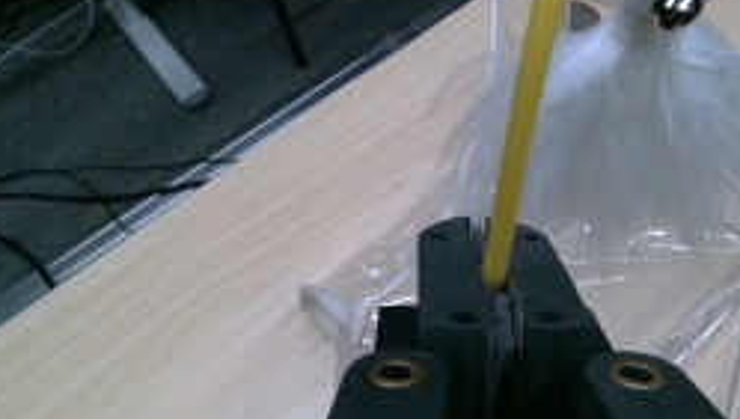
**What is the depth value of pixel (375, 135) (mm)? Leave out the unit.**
516

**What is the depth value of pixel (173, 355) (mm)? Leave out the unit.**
444

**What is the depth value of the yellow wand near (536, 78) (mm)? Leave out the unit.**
85

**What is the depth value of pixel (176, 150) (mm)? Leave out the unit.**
1439

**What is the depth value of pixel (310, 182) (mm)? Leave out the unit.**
503

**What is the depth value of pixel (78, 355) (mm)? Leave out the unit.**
460

